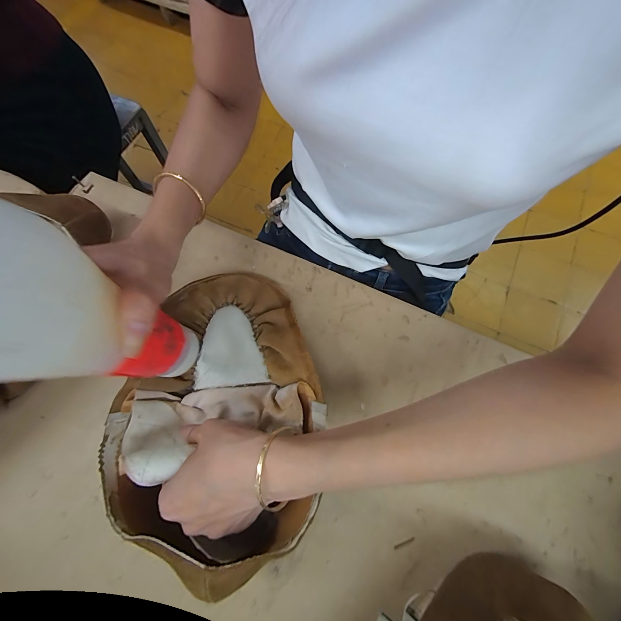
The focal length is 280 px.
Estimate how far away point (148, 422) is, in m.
0.22
